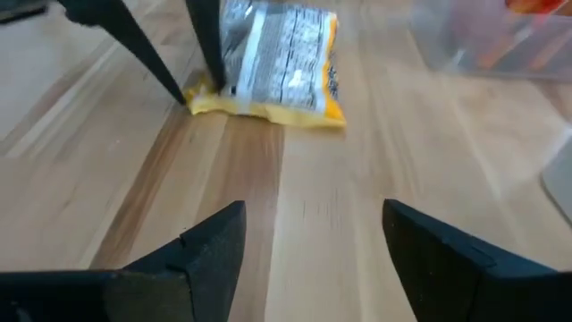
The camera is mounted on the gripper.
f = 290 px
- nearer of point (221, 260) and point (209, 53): Point (221, 260).
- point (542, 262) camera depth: 6 in.
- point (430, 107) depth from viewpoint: 9 in.
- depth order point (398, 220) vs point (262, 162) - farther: Point (262, 162).
